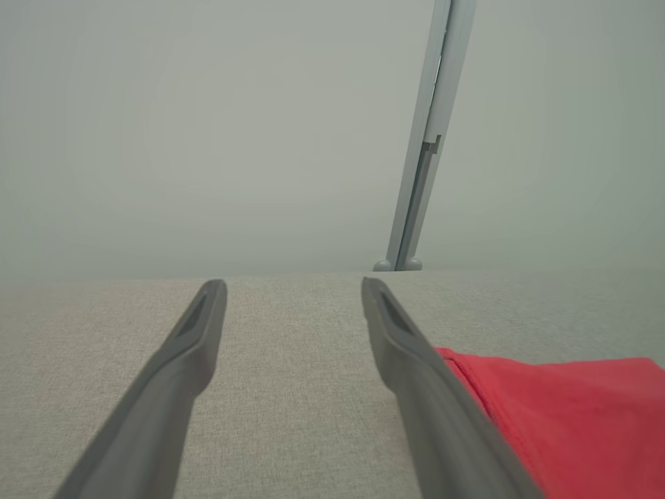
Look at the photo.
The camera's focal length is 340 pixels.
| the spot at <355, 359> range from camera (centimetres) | 27.8 |
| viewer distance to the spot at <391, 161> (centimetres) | 68.3 |
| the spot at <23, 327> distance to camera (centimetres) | 28.0 |
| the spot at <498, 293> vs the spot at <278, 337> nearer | spot at <278, 337> |
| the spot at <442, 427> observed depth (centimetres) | 6.5 |
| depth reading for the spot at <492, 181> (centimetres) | 76.0 |
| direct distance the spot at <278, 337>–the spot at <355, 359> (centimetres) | 7.1 |
